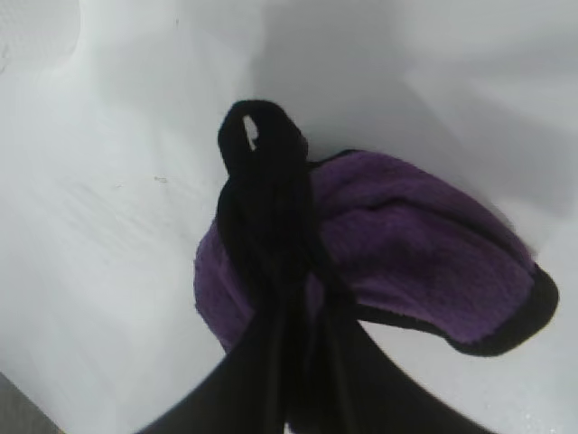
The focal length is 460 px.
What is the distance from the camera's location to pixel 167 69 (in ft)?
0.659

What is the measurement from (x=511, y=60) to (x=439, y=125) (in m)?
0.029

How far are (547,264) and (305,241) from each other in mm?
93

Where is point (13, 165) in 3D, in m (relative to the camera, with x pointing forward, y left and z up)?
(0.254, 0.152, 0.023)

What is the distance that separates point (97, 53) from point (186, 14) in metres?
0.052

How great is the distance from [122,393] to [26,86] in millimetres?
171

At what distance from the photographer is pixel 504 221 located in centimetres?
16.0

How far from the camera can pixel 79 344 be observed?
26.5cm

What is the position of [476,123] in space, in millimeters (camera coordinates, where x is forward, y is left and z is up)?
(156, -62, 28)

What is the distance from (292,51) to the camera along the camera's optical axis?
176 mm

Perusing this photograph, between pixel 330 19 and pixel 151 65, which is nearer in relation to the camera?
pixel 330 19

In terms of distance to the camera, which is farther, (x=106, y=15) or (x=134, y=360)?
(x=134, y=360)

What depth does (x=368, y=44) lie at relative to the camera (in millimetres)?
164

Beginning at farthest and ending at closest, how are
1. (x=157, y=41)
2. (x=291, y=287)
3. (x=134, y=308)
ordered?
1. (x=134, y=308)
2. (x=157, y=41)
3. (x=291, y=287)

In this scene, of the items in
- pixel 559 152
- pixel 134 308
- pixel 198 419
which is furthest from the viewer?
pixel 134 308

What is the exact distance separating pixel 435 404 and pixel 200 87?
0.528 ft

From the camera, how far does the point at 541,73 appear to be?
0.477 feet

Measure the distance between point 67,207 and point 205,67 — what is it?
113 millimetres

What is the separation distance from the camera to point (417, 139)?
0.164 meters

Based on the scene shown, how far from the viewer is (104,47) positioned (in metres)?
0.212

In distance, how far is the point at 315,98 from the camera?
17.7 centimetres

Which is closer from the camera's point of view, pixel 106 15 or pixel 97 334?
pixel 106 15

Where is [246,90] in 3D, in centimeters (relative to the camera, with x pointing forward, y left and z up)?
(18.8, 1.9, 4.7)
